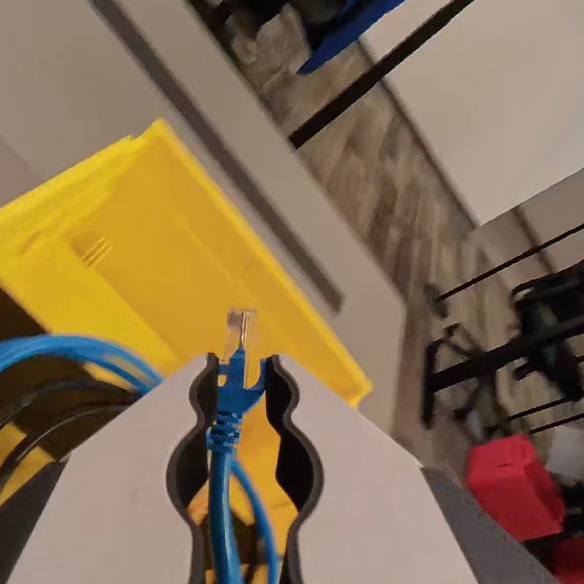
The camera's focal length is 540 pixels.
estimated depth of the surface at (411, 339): 2803 mm
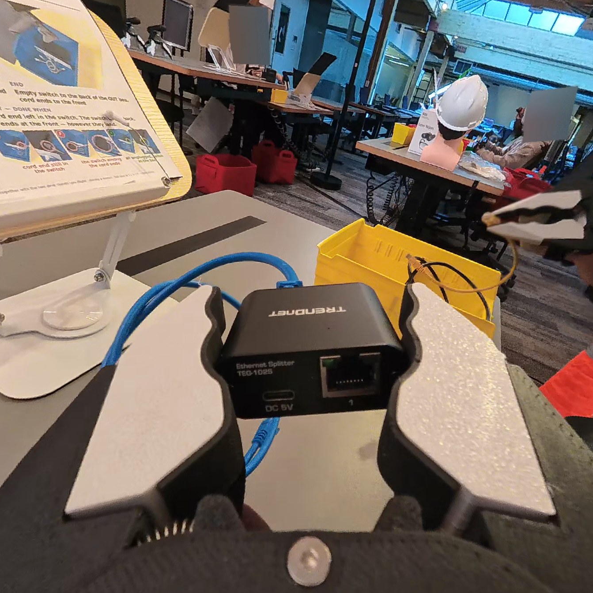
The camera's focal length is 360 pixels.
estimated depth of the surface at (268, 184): 3626 mm
